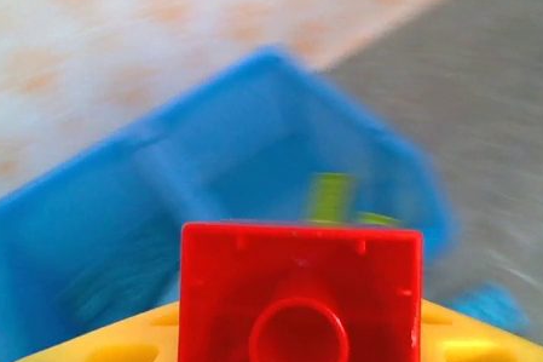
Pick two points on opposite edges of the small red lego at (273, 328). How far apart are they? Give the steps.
True size ≈ 3.0 cm
Endpoints: (181, 328), (419, 330)
Apparent size = √((419 - 181)² + (330 - 328)²) = 238 px
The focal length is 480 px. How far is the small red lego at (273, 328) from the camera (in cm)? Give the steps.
Distance = focal length × true size / apparent size = 480 × 3.0 / 238 = 6.1 cm
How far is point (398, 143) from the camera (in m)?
0.35
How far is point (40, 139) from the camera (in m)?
0.47
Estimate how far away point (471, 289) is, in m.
0.38
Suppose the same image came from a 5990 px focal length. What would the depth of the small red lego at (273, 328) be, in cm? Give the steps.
Distance = focal length × true size / apparent size = 5990 × 3.0 / 238 = 75.5 cm
